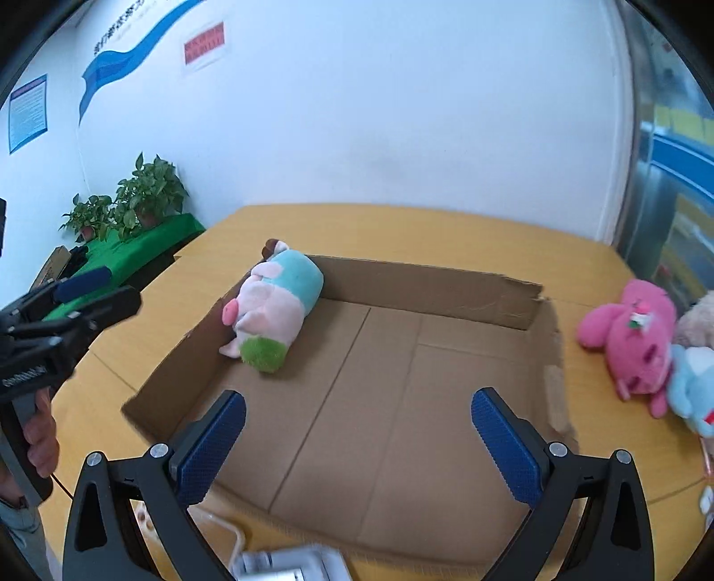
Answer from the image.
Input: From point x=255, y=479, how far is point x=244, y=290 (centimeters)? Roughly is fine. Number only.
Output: 23
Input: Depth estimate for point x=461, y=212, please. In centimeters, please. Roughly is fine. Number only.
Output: 74
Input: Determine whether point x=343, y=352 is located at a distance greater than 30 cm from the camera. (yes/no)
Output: yes
